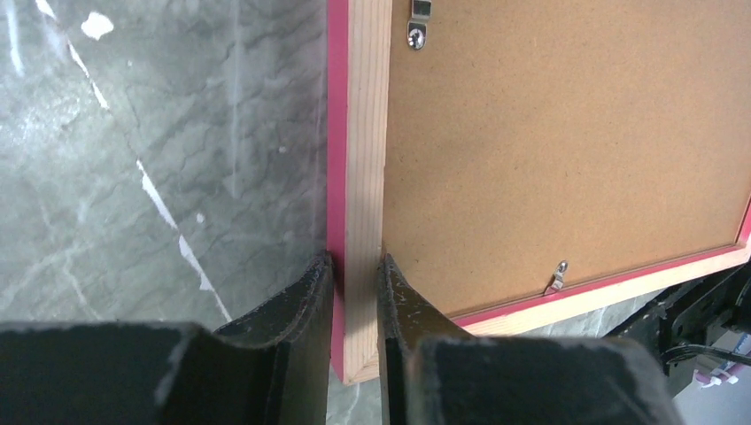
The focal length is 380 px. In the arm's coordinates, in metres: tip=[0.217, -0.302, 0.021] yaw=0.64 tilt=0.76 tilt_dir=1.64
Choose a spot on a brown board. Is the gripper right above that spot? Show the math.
Brown board: at (569, 130)
Spot straight below the gripper: (358, 259)
Gap right in the picture ≈ 0.101 m
Gap up in the picture ≈ 0.048 m
Picture right, in the arm's axes = (cos(yaw), sin(yaw)) = (cos(0.64), sin(0.64)) = (0.802, 0.597)
Picture up, in the arm's axes = (-sin(yaw), cos(yaw)) = (-0.597, 0.802)
Move = gap right × picture right + gap up × picture up = 0.101 × (0.802, 0.597) + 0.048 × (-0.597, 0.802) = (0.052, 0.099) m
Goal = tip + move = (0.217, -0.302) + (0.052, 0.099) = (0.269, -0.203) m
Distance to move = √(0.052² + 0.099²) = 0.112 m
Lined up (within 0.02 m)? 0.112 ≥ 0.02, so no
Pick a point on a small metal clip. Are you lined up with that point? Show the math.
Small metal clip: at (556, 285)
Spot straight below the gripper: (358, 259)
Gap right in the picture ≈ 0.113 m
Gap up in the picture ≈ -0.033 m
Picture right, in the arm's axes = (cos(yaw), sin(yaw)) = (cos(0.64), sin(0.64)) = (0.802, 0.597)
Picture up, in the arm's axes = (-sin(yaw), cos(yaw)) = (-0.597, 0.802)
Move = gap right × picture right + gap up × picture up = 0.113 × (0.802, 0.597) + (-0.033) × (-0.597, 0.802) = (0.110, 0.041) m
Goal = tip + move = (0.217, -0.302) + (0.110, 0.041) = (0.327, -0.261) m
Distance to move = √(0.110² + 0.041²) = 0.117 m
Lined up (within 0.02 m)? 0.117 ≥ 0.02, so no
